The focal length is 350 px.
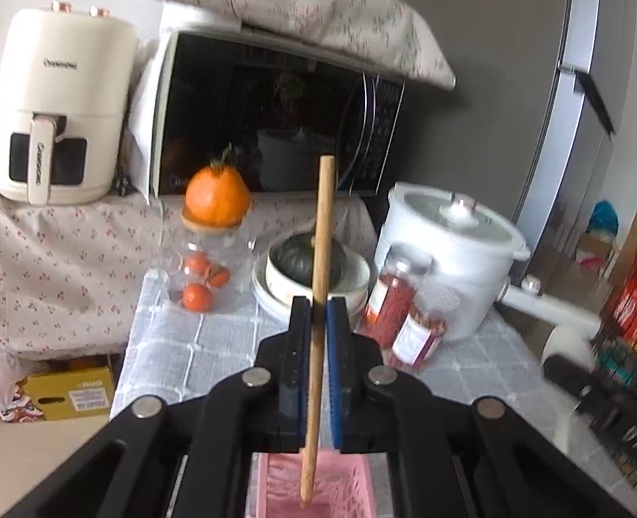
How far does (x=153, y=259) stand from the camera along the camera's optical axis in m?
0.544

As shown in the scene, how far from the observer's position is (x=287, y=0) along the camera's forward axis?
389 millimetres

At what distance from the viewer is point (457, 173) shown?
0.741 m

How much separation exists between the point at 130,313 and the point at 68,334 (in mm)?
124

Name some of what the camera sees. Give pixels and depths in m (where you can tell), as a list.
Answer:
- wooden chopstick [318, 293]
- microwave door [269, 127]: 0.512 m
- pink basket [315, 505]

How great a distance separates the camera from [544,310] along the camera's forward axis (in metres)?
0.478

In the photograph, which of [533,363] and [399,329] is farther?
[533,363]

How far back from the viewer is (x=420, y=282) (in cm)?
42.6

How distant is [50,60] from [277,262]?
432 mm

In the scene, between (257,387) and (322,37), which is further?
(322,37)

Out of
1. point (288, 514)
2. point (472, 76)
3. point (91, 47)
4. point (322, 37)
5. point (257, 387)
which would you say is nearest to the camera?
point (257, 387)

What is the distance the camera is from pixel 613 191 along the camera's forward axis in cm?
193.0

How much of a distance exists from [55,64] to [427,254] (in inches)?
22.31

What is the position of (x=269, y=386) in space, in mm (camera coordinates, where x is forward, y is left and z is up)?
(80, 12, -31)

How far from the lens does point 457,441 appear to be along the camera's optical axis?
0.219 ft

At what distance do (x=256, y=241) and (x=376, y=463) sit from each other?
0.432m

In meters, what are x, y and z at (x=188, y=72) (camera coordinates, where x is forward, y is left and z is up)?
(0.391, 0.173, 0.241)

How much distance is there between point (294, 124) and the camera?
53.4cm
